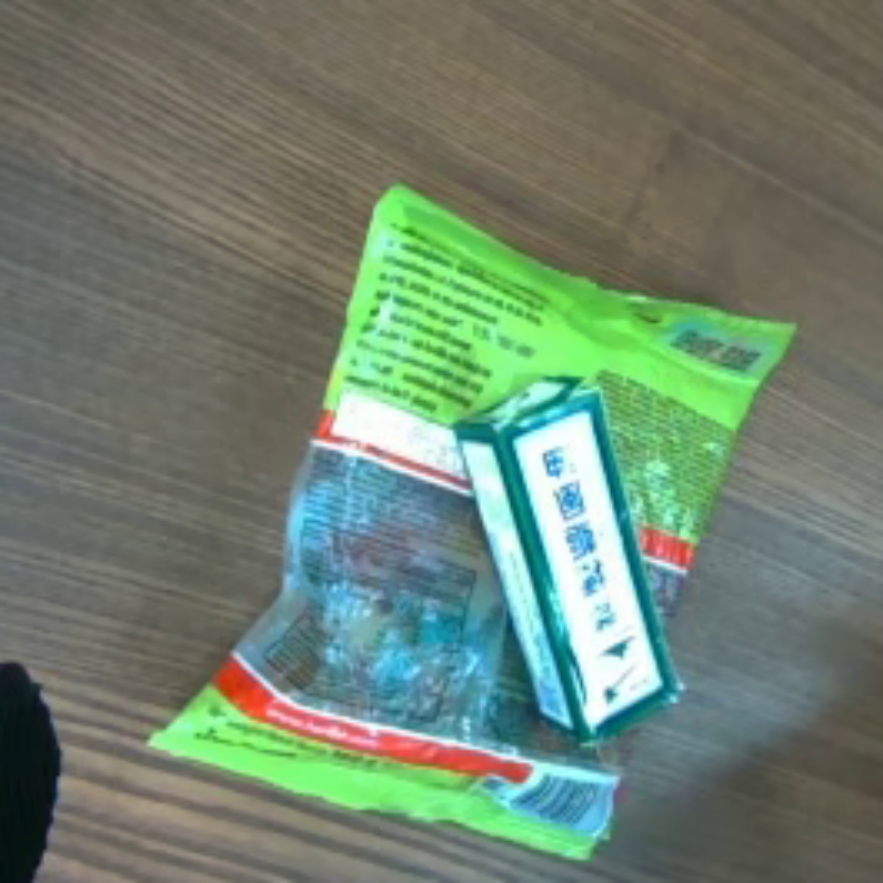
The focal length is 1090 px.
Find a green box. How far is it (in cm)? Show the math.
Pixel: (538, 448)
Edge pixels: (521, 390), (619, 726)
Apparent span = √((619 - 521)² + (726 - 390)²) = 350 px
Real span ≈ 9.7 cm
Distance = focal length · real span / apparent span = 1090 · 9.7 / 350 = 30.2 cm
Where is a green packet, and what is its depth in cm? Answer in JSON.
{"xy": [368, 704], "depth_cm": 28.2}
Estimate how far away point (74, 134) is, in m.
0.282
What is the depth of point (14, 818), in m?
0.090
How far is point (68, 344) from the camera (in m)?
0.281
